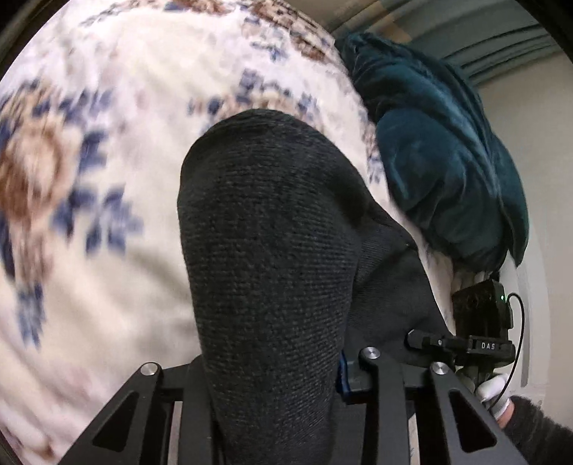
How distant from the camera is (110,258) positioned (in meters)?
0.13

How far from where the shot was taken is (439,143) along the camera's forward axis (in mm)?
405

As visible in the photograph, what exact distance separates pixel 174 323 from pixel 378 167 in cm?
45.0

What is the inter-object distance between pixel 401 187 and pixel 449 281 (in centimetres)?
47.5

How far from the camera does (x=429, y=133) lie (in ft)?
1.36

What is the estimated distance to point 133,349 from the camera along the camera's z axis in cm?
12.0

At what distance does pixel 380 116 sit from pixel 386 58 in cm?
21.2

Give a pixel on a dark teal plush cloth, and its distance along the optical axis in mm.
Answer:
(442, 150), 402 mm

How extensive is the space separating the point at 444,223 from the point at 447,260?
0.960ft

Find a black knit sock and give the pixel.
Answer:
(268, 233)

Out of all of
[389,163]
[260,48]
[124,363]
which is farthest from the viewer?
[389,163]

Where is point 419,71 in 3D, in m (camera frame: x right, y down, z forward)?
(0.379, -0.481, 0.470)

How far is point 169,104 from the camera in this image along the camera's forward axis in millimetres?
195

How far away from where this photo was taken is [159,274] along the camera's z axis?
0.15m

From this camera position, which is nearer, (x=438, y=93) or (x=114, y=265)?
(x=114, y=265)

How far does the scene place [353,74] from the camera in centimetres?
54.2

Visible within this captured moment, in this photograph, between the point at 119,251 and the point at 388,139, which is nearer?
the point at 119,251

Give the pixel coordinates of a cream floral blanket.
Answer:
(101, 150)

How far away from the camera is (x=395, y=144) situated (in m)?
0.45

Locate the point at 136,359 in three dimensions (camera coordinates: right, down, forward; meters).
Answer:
(-0.106, 0.086, 0.118)
